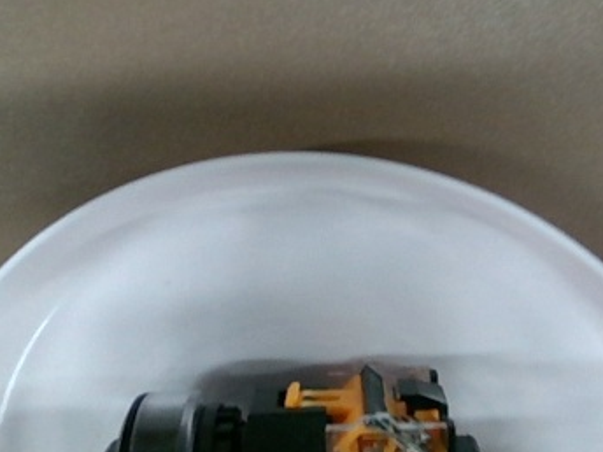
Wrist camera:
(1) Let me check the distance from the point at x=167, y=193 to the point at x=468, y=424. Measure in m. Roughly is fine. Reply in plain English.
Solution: Straight-line distance, the point at x=167, y=193 to the point at x=468, y=424: 0.09 meters.
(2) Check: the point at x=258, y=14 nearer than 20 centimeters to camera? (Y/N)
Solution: Y
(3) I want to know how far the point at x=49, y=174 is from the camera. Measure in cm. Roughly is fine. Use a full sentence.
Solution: The point at x=49, y=174 lies at roughly 16 centimeters from the camera.
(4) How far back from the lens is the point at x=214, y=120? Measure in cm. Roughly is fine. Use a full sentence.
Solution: From where the picture was taken, the point at x=214, y=120 is about 15 centimeters away.
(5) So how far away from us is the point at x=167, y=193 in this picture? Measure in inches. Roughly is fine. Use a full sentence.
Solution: Measured from the camera, the point at x=167, y=193 is 6 inches away.
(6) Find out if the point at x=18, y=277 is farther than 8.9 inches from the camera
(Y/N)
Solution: N
